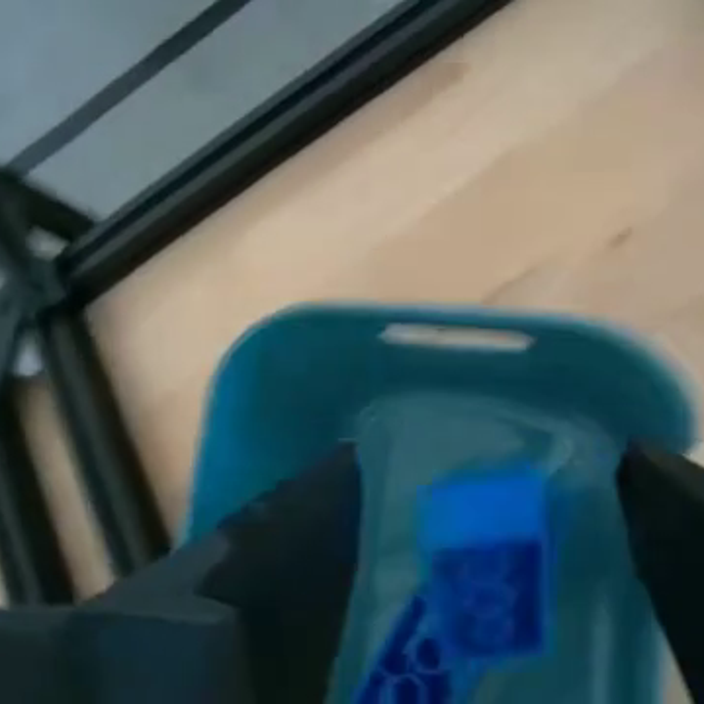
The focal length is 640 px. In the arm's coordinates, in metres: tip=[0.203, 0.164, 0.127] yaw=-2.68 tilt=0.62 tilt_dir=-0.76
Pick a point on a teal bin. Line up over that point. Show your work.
Teal bin: at (460, 392)
Spot straight below the gripper: (554, 489)
Error right in the picture ≈ -0.033 m
Error up in the picture ≈ 0.037 m
Picture right, in the arm's axes = (cos(yaw), sin(yaw)) = (cos(-2.68), sin(-2.68)) = (-0.895, -0.445)
Picture up, in the arm's axes = (-sin(yaw), cos(yaw)) = (0.445, -0.895)
Move = error right · picture right + error up · picture up = -0.033 · (-0.895, -0.445) + 0.037 · (0.445, -0.895) = (0.046, -0.018) m
Goal = tip + move = (0.203, 0.164) + (0.046, -0.018) = (0.249, 0.146) m
Length of the move = √(0.046² + (-0.018)²) = 0.049 m
Already lined up (within 0.02 m)? 0.049 ≥ 0.02, so no
